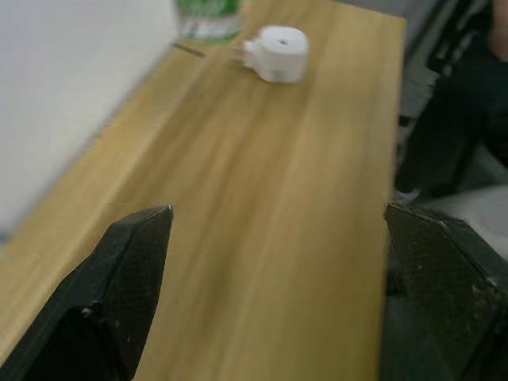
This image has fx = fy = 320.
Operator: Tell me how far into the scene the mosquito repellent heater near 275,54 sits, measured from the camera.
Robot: The camera is 34.7 cm from the mosquito repellent heater near 275,54.
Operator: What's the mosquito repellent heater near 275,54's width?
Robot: 7.7 cm or so.
